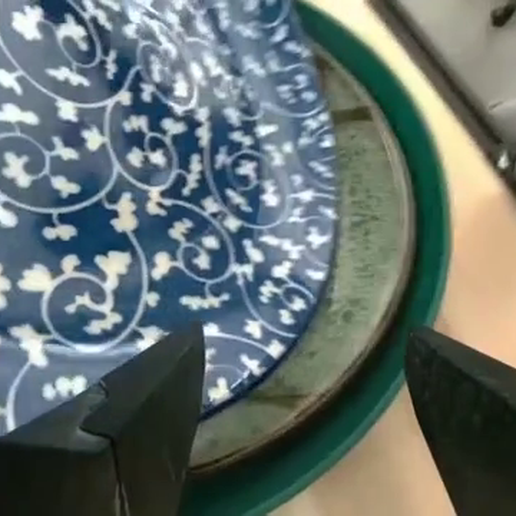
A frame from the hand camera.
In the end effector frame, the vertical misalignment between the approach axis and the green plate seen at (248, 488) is 0.044 meters down.
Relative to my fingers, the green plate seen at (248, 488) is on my left.
